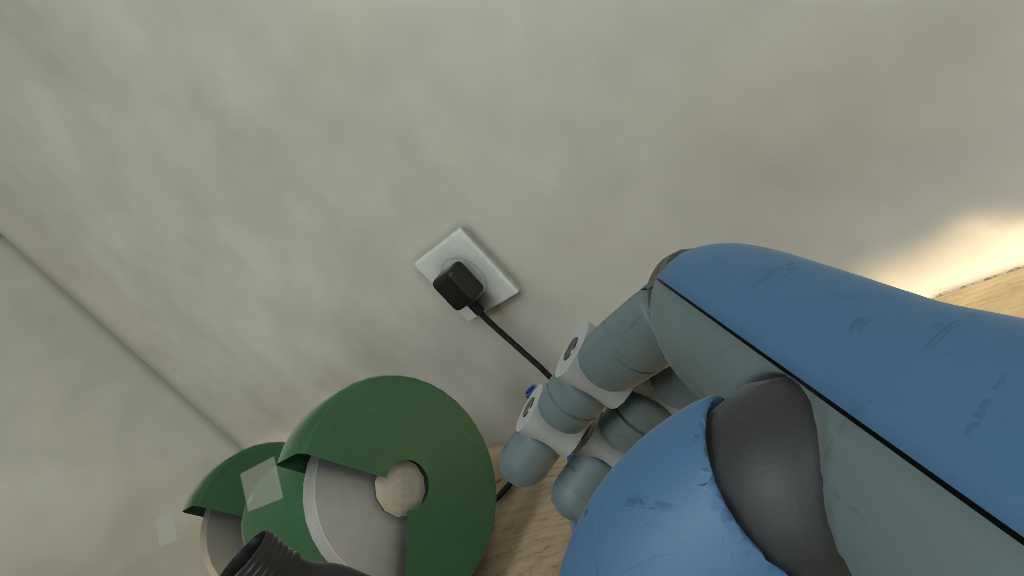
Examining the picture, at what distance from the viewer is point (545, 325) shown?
63.4 centimetres

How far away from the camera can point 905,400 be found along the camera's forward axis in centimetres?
8.8

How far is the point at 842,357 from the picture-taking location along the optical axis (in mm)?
104

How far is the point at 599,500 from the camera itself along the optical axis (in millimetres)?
126

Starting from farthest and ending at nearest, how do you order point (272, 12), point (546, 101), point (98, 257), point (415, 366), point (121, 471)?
point (121, 471) > point (98, 257) > point (415, 366) > point (272, 12) > point (546, 101)

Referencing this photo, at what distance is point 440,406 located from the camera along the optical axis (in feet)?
1.873

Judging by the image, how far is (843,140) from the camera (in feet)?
1.359

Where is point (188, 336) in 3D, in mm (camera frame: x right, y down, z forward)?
(-499, 75, 980)

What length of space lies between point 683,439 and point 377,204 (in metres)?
0.553

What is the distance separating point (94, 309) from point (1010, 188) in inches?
47.96

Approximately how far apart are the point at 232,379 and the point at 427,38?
0.717 m

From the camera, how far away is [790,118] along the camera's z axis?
0.420 meters

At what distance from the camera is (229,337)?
0.926 metres

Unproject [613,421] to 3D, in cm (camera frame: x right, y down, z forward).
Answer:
(4.6, 6.0, 28.5)

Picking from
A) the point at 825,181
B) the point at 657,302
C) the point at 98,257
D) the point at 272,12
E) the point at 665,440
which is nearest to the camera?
the point at 665,440

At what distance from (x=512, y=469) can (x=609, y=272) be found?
302 millimetres

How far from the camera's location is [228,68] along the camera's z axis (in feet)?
1.993

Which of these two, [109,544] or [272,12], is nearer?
[272,12]

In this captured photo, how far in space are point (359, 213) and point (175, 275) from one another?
395 mm

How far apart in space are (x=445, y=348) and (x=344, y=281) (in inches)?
5.49

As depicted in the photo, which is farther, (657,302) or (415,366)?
(415,366)

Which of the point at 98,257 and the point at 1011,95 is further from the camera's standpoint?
the point at 98,257

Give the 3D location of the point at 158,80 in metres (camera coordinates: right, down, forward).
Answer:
(-0.367, -0.215, 0.660)
